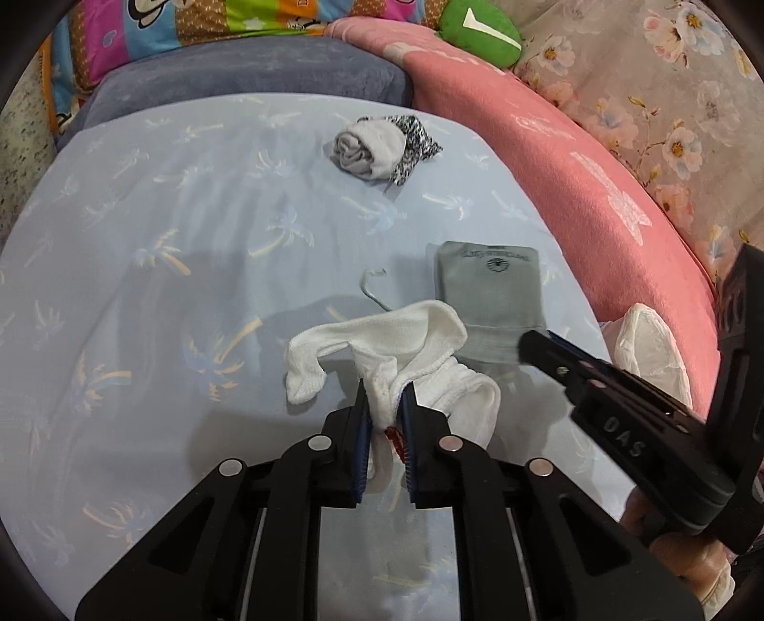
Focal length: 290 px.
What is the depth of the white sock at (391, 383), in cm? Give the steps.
Actual span ≈ 5.2 cm
Edges: (384, 431), (404, 306)
Span in the image = √((404 - 384)² + (431 - 306)²) = 127 px
Distance from the camera = focal length × actual span / span in the image = 290 × 5.2 / 127 = 11.9 cm
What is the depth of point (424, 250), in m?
0.22
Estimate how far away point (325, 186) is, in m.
0.23
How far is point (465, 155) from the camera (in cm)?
33.5
